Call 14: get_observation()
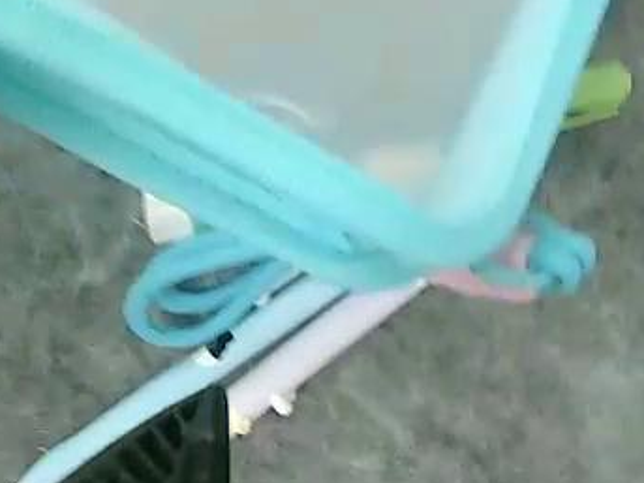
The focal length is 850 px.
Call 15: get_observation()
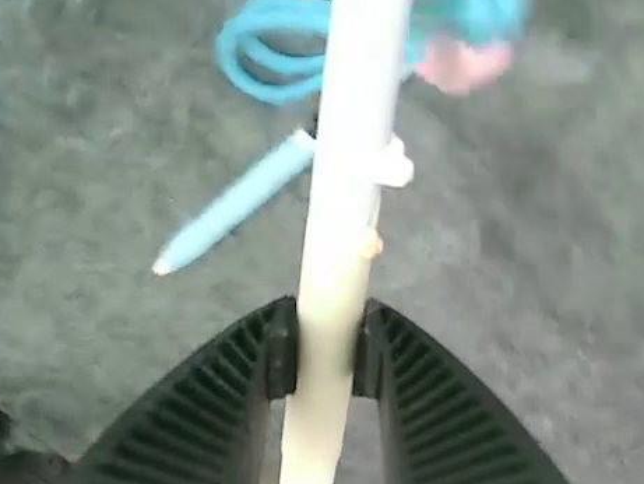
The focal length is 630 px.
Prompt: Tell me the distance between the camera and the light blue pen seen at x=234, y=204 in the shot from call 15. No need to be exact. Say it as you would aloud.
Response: Twenty-two centimetres.

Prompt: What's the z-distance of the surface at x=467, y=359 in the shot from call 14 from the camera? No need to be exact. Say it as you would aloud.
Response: Twenty-six centimetres.

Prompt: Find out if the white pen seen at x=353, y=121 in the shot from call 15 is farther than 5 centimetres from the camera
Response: Yes.

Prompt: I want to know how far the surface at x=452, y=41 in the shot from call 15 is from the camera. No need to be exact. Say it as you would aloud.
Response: Twenty-one centimetres.

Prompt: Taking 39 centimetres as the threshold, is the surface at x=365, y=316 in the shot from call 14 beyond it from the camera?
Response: No.

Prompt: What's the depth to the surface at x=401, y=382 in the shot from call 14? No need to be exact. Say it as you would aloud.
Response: Twenty-six centimetres.

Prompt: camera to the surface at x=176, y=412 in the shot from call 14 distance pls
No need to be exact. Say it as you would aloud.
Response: Twelve centimetres.

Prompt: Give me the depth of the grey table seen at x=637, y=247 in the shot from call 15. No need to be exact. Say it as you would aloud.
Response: Twenty-three centimetres.

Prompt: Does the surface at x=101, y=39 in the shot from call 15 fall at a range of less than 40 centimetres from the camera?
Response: Yes.

